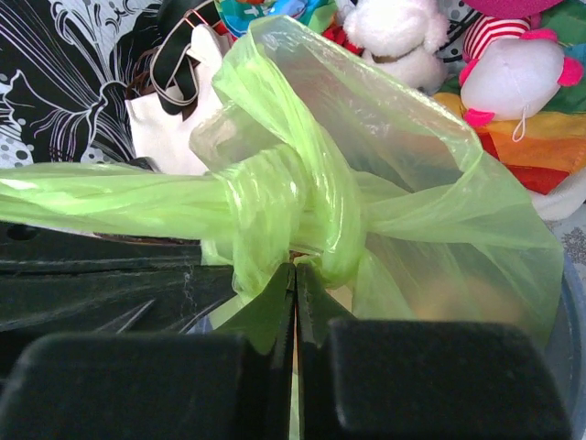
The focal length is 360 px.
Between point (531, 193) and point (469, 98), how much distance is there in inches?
6.58

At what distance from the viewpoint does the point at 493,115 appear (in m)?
0.489

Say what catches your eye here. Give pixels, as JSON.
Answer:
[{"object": "knot", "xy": [286, 209]}]

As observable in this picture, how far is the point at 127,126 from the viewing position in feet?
2.354

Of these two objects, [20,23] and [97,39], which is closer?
[20,23]

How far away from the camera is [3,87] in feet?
1.760

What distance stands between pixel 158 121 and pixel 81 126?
0.136 metres

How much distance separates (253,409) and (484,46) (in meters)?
0.623

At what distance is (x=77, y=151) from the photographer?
648mm

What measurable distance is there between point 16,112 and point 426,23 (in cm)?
64.0

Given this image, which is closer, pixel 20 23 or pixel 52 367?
pixel 52 367

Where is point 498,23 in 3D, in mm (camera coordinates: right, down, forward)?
(293, -289, 504)

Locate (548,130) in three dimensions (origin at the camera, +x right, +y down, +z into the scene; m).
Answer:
(0.340, -0.126, 0.469)

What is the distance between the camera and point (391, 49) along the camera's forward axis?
0.533 metres

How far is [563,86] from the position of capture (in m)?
0.477

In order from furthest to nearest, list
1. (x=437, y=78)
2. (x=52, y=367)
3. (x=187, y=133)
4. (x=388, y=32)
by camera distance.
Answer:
(x=187, y=133)
(x=437, y=78)
(x=388, y=32)
(x=52, y=367)

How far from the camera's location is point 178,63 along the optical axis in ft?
2.022

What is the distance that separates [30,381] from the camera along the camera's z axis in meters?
0.032
